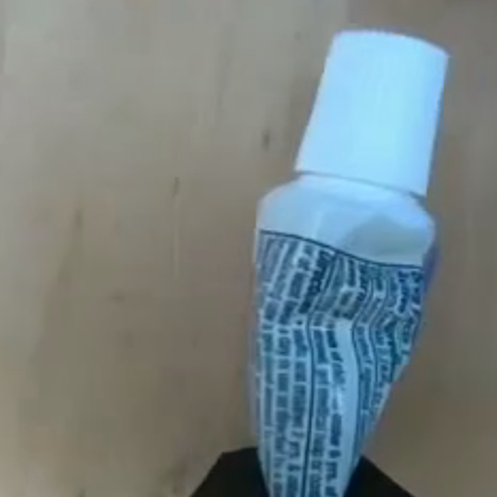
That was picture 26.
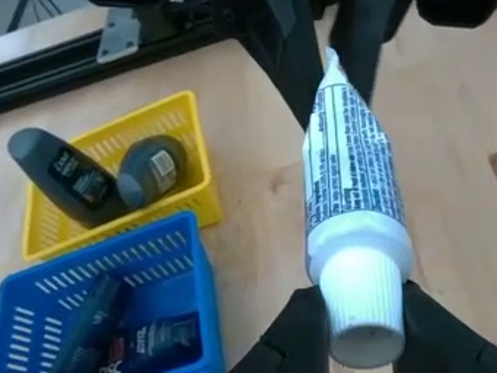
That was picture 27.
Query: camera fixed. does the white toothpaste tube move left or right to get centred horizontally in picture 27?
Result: left
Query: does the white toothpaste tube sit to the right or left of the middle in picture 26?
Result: right
